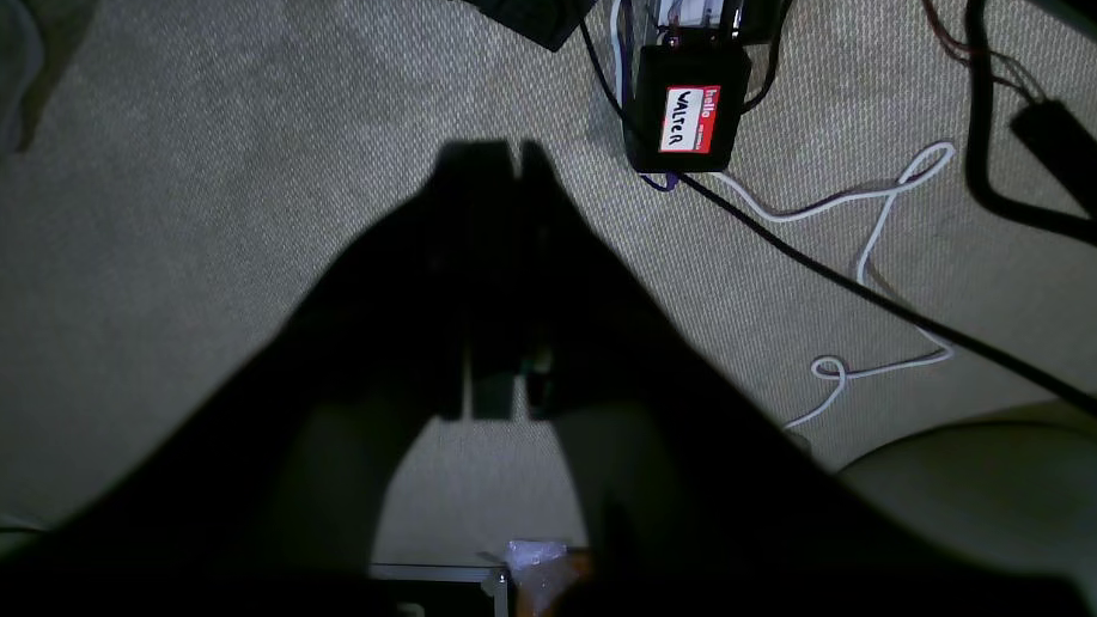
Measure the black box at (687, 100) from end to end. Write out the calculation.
True size ≈ 11.6 cm
Opposite edges: (687, 47), (687, 172)
Apparent size = 172 − 47 = 125 px
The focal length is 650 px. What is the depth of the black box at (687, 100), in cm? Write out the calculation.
Depth = focal length × true size / apparent size = 650 × 11.6 / 125 = 60.3 cm
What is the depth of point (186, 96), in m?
0.708
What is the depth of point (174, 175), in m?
0.765
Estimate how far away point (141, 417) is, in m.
1.019
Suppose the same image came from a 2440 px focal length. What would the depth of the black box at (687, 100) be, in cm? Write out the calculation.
Depth = focal length × true size / apparent size = 2440 × 11.6 / 125 = 226.4 cm
